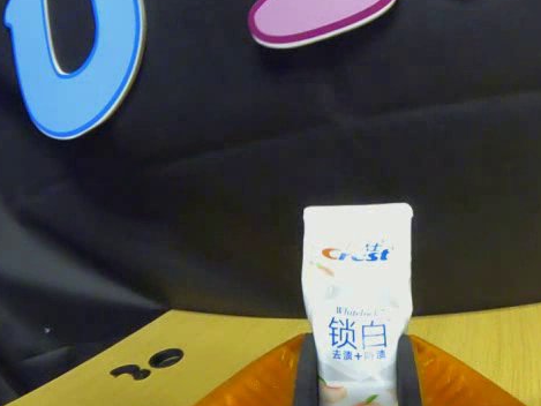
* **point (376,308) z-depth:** 12.9 cm
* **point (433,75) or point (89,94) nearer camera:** point (433,75)
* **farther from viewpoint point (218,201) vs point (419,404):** point (218,201)
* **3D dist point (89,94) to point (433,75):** 36.5 cm
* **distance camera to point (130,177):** 43.6 cm
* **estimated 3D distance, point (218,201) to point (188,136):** 8.5 cm
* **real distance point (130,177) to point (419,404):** 42.2 cm
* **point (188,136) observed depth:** 36.2 cm
